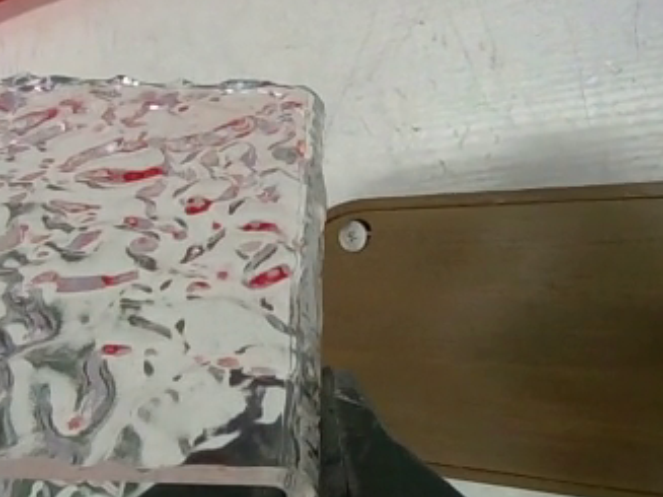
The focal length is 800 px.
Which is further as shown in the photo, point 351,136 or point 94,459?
point 351,136

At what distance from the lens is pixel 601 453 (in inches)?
9.90

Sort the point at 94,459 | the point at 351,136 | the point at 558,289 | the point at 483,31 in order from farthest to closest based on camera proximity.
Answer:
the point at 351,136, the point at 483,31, the point at 558,289, the point at 94,459

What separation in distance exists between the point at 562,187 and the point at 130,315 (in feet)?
0.589

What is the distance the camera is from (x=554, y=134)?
280 millimetres

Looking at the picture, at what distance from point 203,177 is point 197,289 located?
3.1 cm

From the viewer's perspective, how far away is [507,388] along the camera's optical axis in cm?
26.6

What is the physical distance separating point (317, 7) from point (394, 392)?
6.21 inches

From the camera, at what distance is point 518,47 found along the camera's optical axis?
11.22 inches

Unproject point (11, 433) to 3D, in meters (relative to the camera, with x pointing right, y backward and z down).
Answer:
(-0.037, -0.091, 0.021)

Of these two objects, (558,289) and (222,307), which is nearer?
(222,307)

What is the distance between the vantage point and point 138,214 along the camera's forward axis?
127mm

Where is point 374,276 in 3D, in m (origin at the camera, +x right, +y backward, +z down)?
(0.015, -0.291, 0.010)

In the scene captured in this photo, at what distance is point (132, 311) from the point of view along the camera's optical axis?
0.107 metres

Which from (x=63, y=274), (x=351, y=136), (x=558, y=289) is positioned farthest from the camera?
(x=351, y=136)

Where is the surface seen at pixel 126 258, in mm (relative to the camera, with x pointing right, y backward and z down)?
(-30, -117, 2)

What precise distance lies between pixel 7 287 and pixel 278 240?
4.0 centimetres

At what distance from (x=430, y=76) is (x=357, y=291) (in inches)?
3.37

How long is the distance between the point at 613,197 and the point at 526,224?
28mm

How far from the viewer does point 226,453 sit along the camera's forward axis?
9.6cm

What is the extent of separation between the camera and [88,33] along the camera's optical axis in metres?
0.400

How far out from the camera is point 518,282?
0.858 feet

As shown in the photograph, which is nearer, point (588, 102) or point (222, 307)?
point (222, 307)
